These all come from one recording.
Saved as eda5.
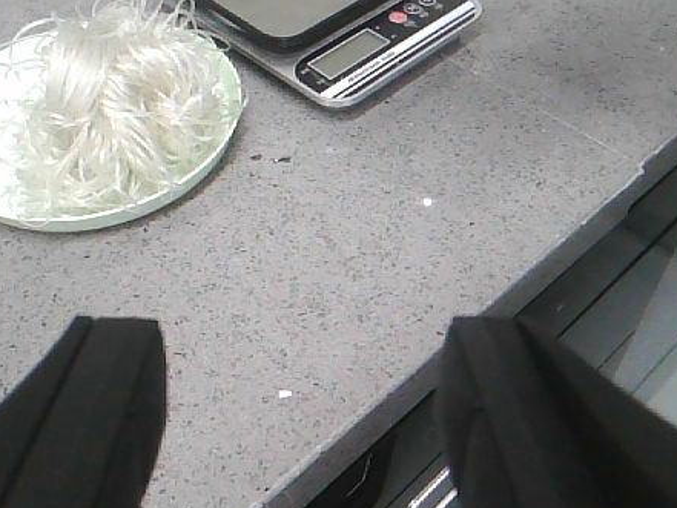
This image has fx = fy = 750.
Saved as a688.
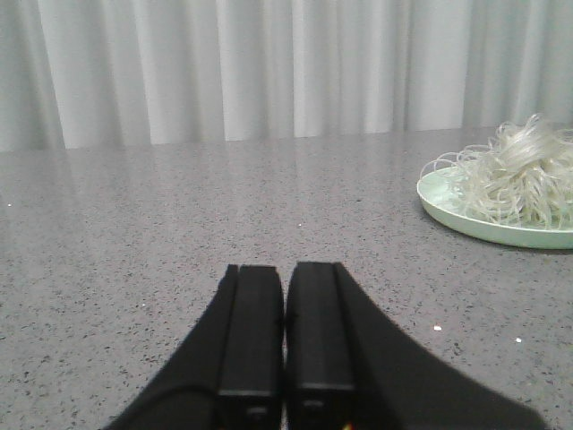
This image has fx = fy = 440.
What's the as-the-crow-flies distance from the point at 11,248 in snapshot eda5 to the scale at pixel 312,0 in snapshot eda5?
24.2cm
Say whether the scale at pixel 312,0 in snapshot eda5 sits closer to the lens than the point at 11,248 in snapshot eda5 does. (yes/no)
no
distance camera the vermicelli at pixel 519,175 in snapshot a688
35.3cm
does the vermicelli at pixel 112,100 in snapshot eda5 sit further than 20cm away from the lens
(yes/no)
yes
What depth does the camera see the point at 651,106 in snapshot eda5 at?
46.4cm
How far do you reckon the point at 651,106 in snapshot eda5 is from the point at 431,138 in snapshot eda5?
13.7cm
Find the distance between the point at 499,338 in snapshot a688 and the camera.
25.4cm
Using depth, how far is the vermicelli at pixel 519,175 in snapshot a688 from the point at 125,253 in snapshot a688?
33.4cm
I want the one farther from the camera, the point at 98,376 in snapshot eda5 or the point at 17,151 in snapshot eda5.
the point at 17,151 in snapshot eda5
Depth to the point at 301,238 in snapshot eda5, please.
40.1cm
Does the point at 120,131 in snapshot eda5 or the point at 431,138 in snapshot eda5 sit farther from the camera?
the point at 431,138 in snapshot eda5
